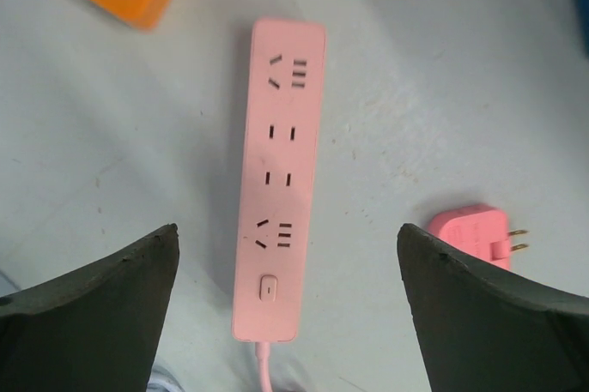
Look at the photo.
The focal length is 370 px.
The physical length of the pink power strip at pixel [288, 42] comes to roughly 8 inches.
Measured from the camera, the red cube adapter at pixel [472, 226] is 10 inches away.
